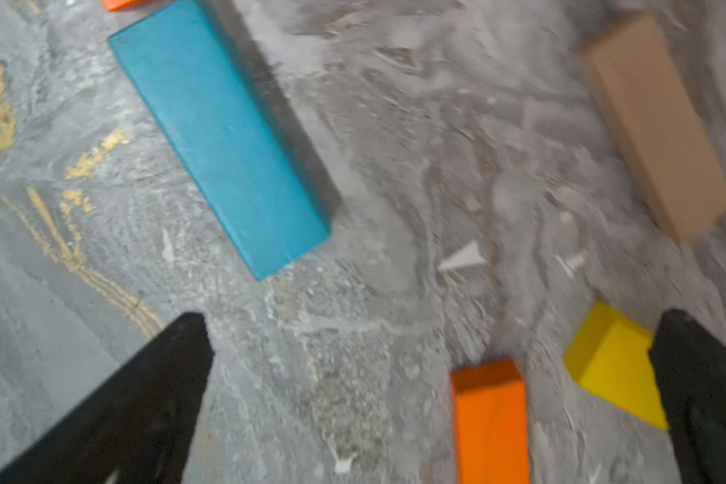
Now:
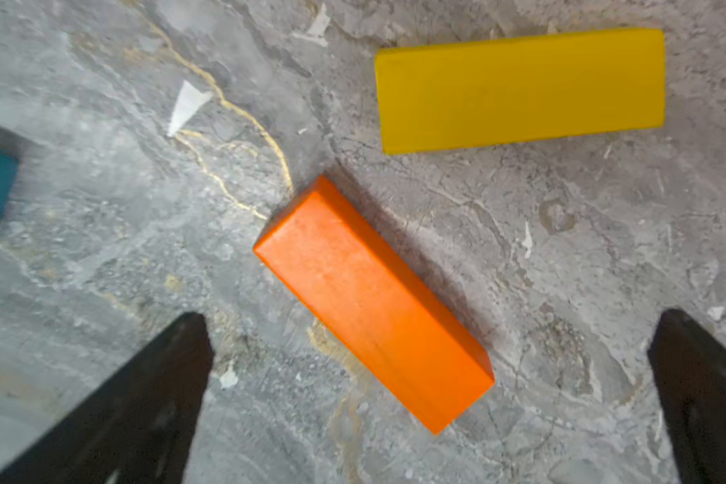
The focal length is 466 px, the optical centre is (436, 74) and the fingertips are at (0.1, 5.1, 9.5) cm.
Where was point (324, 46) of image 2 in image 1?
[568, 276]
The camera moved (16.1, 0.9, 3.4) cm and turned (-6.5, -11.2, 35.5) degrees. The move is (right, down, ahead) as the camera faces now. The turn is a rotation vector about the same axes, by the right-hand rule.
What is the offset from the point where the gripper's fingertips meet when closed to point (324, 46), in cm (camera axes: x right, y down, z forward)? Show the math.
Match in image 1: (568, 276)
Lens distortion: small
Corrected for the turn = (568, 276) rotated by (6.5, 11.2, -35.5) degrees = (749, 87)
Disparity in x = 749 − 324 = 425 px
Pixels from centre = 749 − 436 = 313 px
Depth = (focal length × move right − pixels from centre × move ahead) ÷ disparity = (466 × 16.1 − 313 × 3.4) ÷ 425 = (7502.6 − 1064.2) ÷ 425 = 6438.4 ÷ 425 = 15.1 cm
Right of the camera = (x − centre x) × depth ÷ focal length = (324 − 436) × 15.1 ÷ 466 = -3.6 cm
Down from the camera = (y − centre y) × depth ÷ focal length = (46 − 74) × 15.1 ÷ 466 = -0.9 cm
From the fingertips = (right, down, depth) − fingertips = (-3.6, -0.9, 15.1) − (0.1, 5.1, 9.5) = (-3.7, -6.0, 5.6) cm
Is that point where the fingertips would close? no
